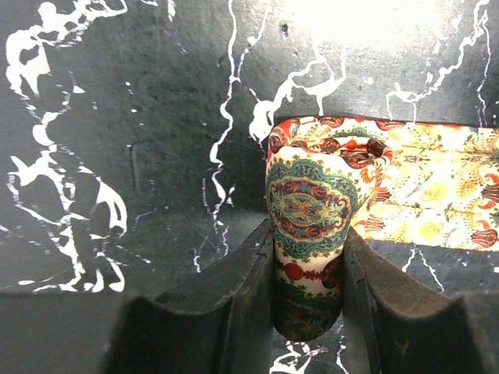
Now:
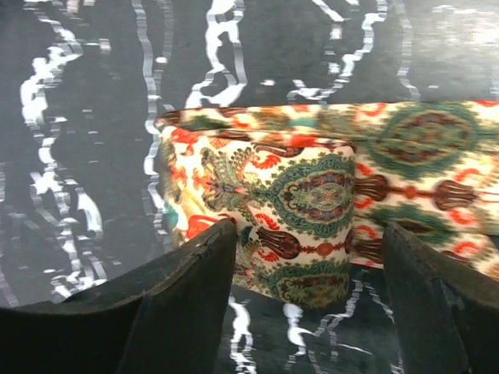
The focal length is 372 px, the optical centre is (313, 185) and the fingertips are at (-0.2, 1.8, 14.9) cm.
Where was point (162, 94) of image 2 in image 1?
[242, 77]
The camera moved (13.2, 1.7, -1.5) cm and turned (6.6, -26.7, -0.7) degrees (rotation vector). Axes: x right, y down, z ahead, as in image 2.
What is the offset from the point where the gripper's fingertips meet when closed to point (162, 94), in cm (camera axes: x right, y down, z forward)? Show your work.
In image 1: (242, 77)
Lens distortion: small
Without the rotation = (242, 77) rotated by (-6.6, 26.7, 0.7) degrees = (420, 121)
Disparity in x = 420 - 162 = 258 px
Pixels from centre = 420 - 313 = 107 px
Depth = (focal length × move right - pixels from centre × move ahead) / disparity = (372 × 13.2 - 107 × (-1.5)) / 258 = (4910.4 - (-160.5)) / 258 = 5070.9 / 258 = 19.7 cm
Right of the camera = (x - centre x) × depth / focal length = (162 - 313) × 19.7 / 372 = -8.0 cm
Down from the camera = (y - centre y) × depth / focal length = (94 - 185) × 19.7 / 372 = -4.8 cm
From the fingertips = (right, down, depth) - fingertips = (-8.0, -4.8, 19.7) - (-0.2, 1.8, 14.9) = (-7.8, -6.6, 4.8) cm
Is that point where the fingertips would close? no
